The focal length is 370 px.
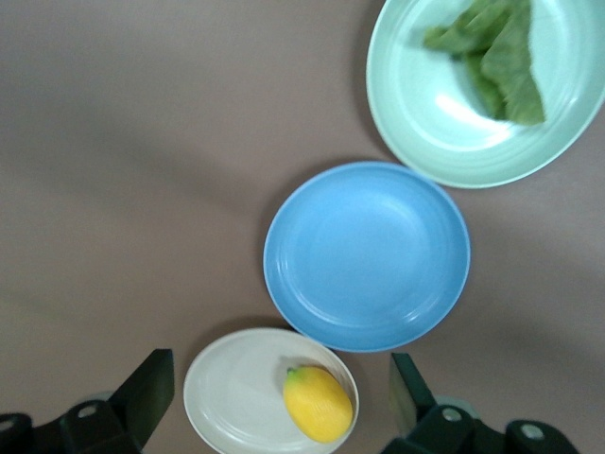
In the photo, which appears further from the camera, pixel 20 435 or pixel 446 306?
pixel 446 306

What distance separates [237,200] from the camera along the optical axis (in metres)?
0.361

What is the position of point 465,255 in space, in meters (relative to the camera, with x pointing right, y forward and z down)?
(0.152, 0.346, 0.023)

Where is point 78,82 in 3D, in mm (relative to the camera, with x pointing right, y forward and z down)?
(-206, 330, -135)

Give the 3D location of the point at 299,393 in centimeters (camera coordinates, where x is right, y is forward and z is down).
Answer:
(-0.7, 37.9, 16.9)

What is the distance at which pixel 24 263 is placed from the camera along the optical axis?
0.389m

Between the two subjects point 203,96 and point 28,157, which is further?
point 28,157

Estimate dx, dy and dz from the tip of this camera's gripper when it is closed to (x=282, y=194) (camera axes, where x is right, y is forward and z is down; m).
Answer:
(-0.012, 0.194, -0.098)

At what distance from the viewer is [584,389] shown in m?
0.419

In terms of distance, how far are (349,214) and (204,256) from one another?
0.156 metres

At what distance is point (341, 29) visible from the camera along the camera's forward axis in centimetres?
31.1

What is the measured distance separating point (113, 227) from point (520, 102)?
392 millimetres

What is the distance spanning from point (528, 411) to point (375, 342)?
22.0cm

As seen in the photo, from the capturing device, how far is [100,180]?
359 mm

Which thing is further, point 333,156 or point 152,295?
point 152,295

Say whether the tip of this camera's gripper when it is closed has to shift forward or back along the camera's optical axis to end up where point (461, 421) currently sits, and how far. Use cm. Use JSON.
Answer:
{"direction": "back", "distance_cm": 6.3}

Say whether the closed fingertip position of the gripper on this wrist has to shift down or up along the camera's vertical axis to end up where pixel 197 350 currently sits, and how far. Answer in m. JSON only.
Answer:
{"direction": "down", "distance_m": 0.075}

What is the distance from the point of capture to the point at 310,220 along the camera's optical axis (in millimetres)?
357

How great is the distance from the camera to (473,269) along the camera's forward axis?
0.375m

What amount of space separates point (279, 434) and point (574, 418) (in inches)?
13.91

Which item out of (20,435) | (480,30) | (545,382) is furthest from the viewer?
(545,382)

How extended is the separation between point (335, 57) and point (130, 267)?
293 millimetres

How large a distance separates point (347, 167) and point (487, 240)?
165 mm

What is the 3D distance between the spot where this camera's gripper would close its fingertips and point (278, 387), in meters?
0.291

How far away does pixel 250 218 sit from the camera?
36.7cm

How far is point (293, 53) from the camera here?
0.318m

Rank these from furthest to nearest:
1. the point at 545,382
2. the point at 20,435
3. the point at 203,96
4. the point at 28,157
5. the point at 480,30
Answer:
1. the point at 545,382
2. the point at 28,157
3. the point at 203,96
4. the point at 480,30
5. the point at 20,435
